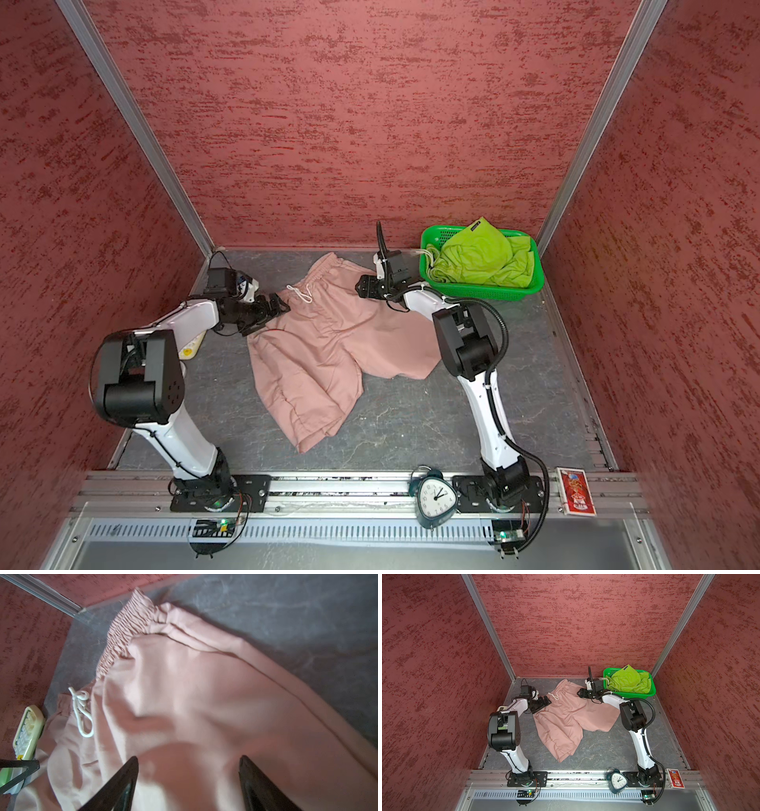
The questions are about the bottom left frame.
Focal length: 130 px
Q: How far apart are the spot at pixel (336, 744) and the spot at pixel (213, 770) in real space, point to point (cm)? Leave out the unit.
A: 8.3
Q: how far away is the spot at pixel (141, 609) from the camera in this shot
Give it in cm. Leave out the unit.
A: 19.3
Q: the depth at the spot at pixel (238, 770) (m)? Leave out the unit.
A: 0.101
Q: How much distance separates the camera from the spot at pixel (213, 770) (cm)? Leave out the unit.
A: 10.9
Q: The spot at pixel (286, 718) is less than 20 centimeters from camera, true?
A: Yep
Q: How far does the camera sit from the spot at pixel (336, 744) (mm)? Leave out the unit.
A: 85
